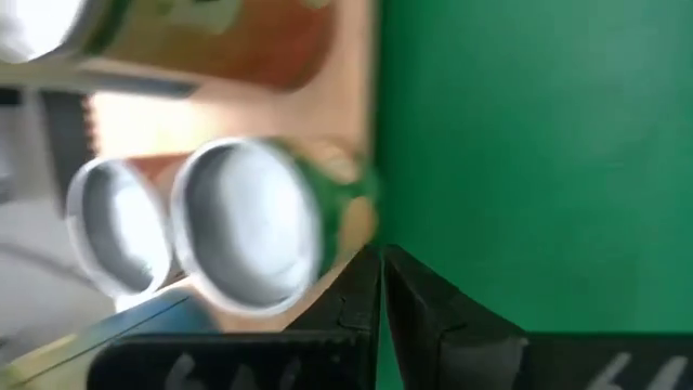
1. Give an estimate of the distance between pixel column 632, row 213 and pixel column 55, row 290. Measure in inches. Answer in JSON.
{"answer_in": 96.0}
2. Give an estimate of the distance between pixel column 266, row 116 and pixel column 566, row 78. Measure in inches. Answer in JSON.
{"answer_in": 5.4}
3. Give an estimate of the distance between pixel column 565, row 302 and pixel column 667, row 202. Measure in inches. Answer in JSON.
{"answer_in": 2.4}
4. Say which is nearer to the lens: pixel column 632, row 213 or pixel column 55, row 290. Answer in JSON.
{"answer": "pixel column 632, row 213"}
5. How far from the camera would you say pixel column 266, row 116 is? Measure in inches. Answer in JSON.
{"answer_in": 6.9}
